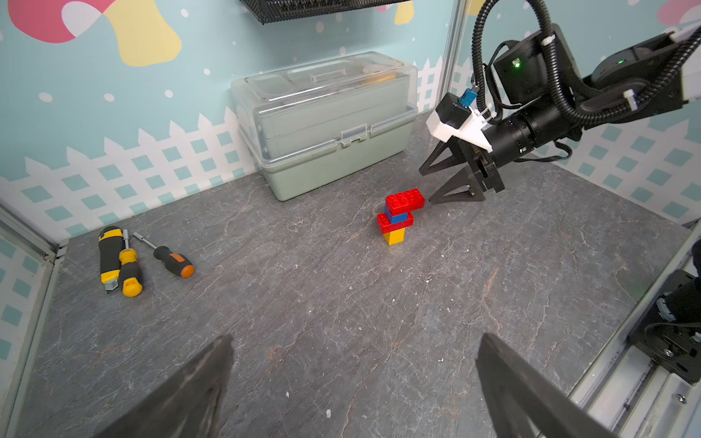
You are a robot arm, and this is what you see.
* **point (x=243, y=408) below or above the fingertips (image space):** below
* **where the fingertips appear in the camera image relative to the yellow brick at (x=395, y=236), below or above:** below
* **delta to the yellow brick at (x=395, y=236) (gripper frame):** right 8.2 cm, down 16.4 cm and forward 33.9 cm
